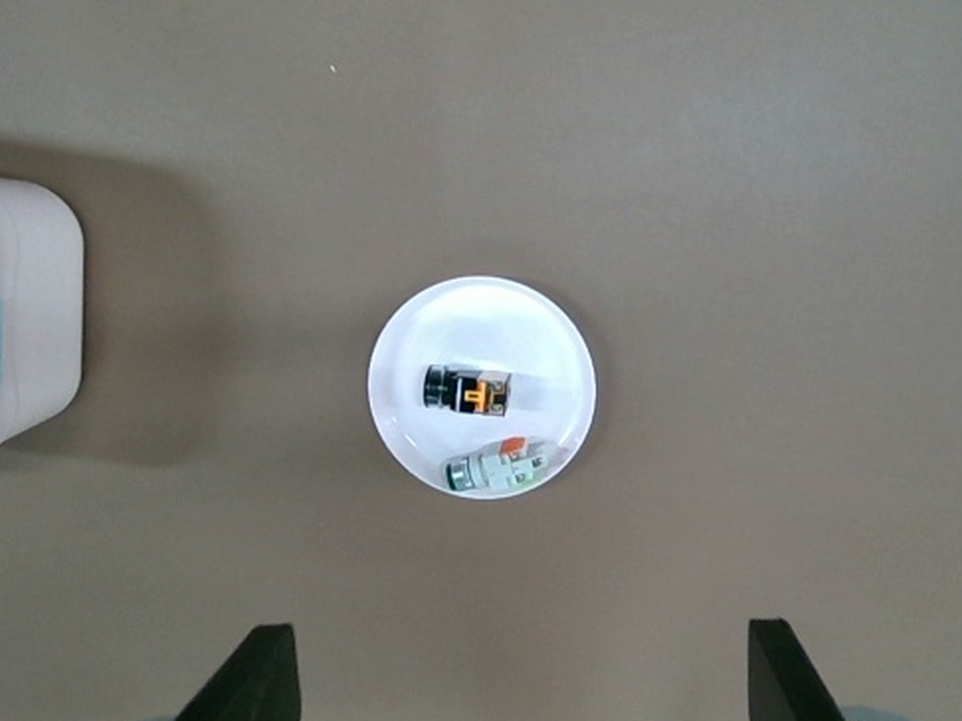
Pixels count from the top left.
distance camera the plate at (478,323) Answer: about 62 cm
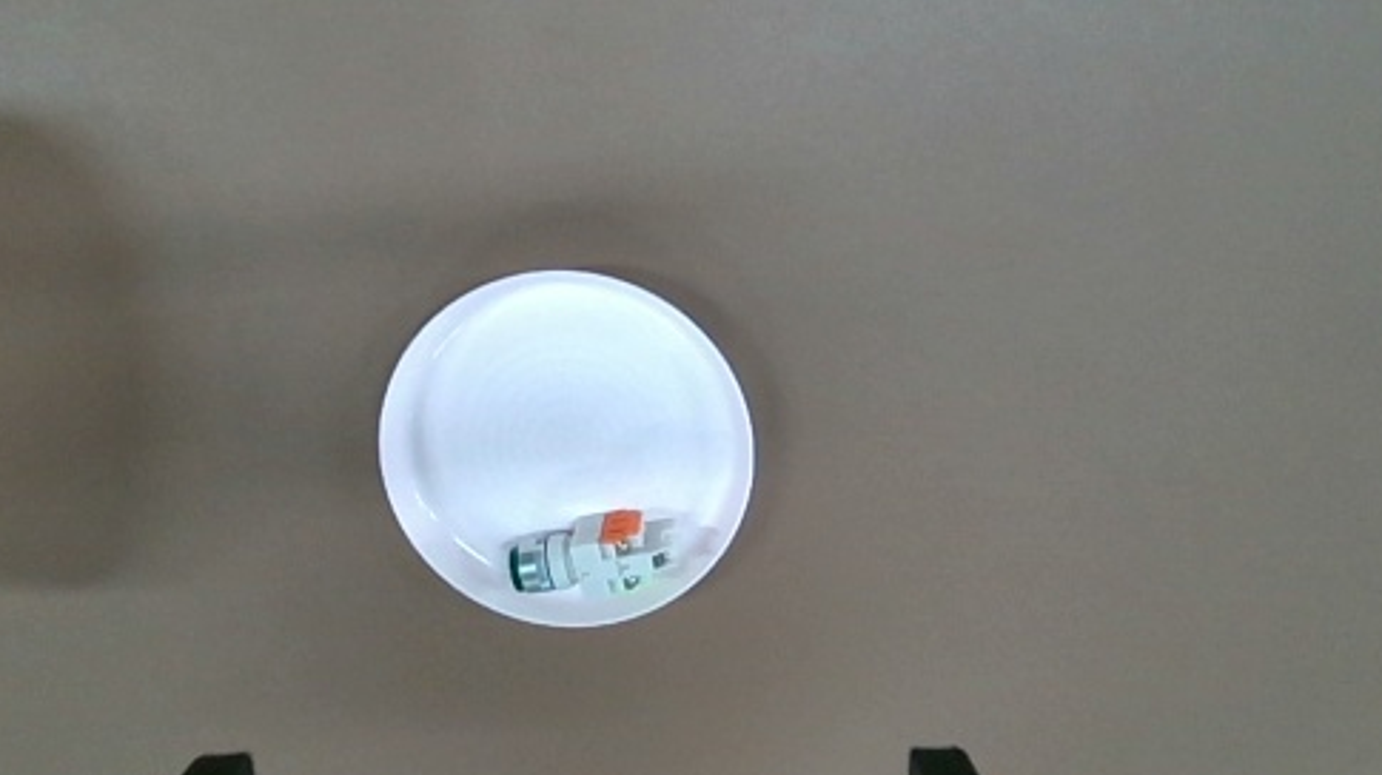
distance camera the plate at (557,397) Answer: about 55 cm
